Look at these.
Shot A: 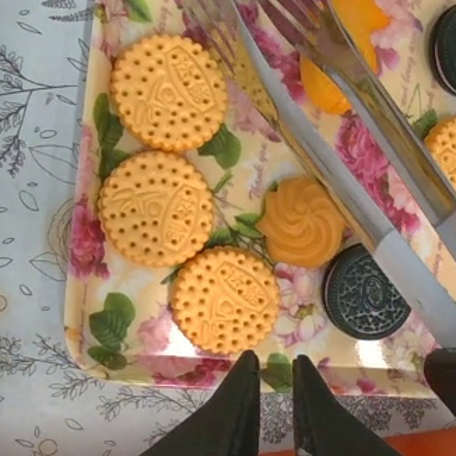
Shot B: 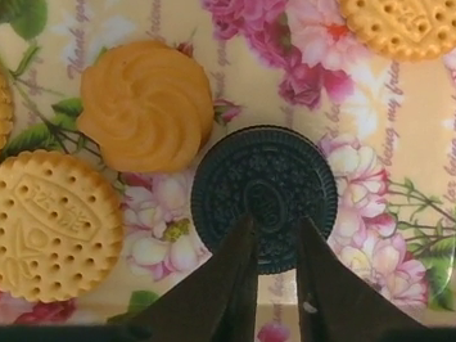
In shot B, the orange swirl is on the left.
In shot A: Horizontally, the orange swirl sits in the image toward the right.
